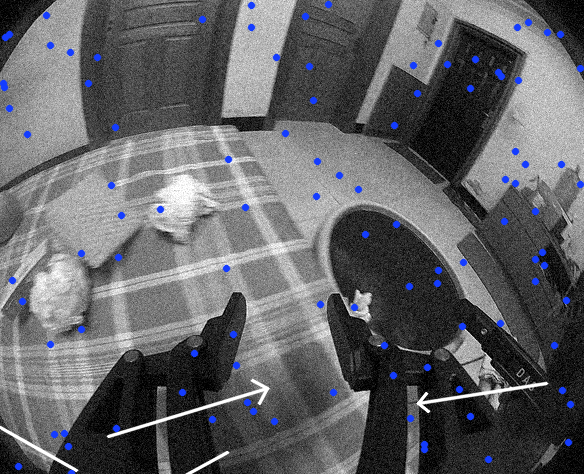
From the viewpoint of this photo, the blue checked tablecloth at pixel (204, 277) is 17.4 centimetres away.
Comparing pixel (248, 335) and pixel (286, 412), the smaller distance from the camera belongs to pixel (286, 412).
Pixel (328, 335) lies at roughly 16.7 centimetres from the camera.
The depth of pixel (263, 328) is 15.9 centimetres.
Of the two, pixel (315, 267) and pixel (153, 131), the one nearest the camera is pixel (315, 267).
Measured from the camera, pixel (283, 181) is 123.7 centimetres away.
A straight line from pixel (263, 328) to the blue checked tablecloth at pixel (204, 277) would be 6.3 centimetres long.
